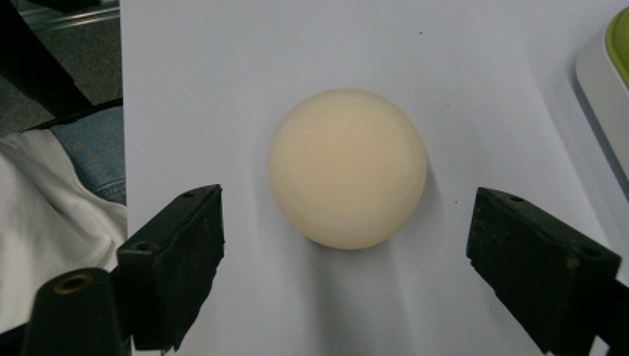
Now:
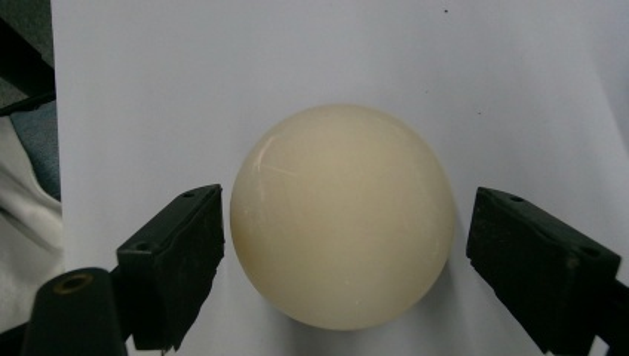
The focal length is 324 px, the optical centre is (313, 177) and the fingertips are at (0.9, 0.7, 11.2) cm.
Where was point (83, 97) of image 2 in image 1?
[144, 96]
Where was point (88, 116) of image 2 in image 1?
[146, 110]
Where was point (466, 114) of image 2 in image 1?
[440, 107]
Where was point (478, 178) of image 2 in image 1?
[456, 165]
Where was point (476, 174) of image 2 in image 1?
[454, 160]
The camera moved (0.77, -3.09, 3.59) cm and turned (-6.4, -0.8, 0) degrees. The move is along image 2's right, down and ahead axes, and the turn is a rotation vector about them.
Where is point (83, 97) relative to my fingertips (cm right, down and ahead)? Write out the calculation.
In image 1: (144, 96)
Lens distortion: small
Corrected for the turn = (144, 96) rotated by (6.4, 0.8, 0) degrees = (144, 57)
Parallax in x = 144 − 83 = 61 px
Pixels from centre = 144 − 313 = -169 px
Depth = (focal length × move right − pixels from centre × move ahead) / parallax = (324 × 0.77 − (-169) × 3.59) / 61 = (249.48 − (-606.71)) / 61 = 856.19 / 61 = 14.0 cm
Right of the camera ≈ -10.1 cm
Down from the camera ≈ -3.5 cm
From the fingertips = (right, down, depth) − fingertips = (-10.1, -3.5, 14.0) − (0.9, 0.7, 11.2) = (-11.0, -4.2, 2.8) cm
Would closing now pinch that exact spot? no
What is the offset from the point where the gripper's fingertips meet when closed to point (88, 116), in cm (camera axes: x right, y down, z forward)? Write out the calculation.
In image 1: (146, 110)
Lens distortion: small
Corrected for the turn = (146, 110) rotated by (6.4, 0.8, 0) degrees = (147, 72)
Parallax in x = 147 − 88 = 59 px
Pixels from centre = 147 − 313 = -166 px
Depth = (focal length × move right − pixels from centre × move ahead) / parallax = (324 × 0.77 − (-166) × 3.59) / 59 = (249.48 − (-595.94)) / 59 = 845.42 / 59 = 14.3 cm
Right of the camera ≈ -10.1 cm
Down from the camera ≈ -2.7 cm
From the fingertips = (right, down, depth) − fingertips = (-10.1, -2.7, 14.3) − (0.9, 0.7, 11.2) = (-11.0, -3.4, 3.1) cm
Would closing now pinch that exact spot? no
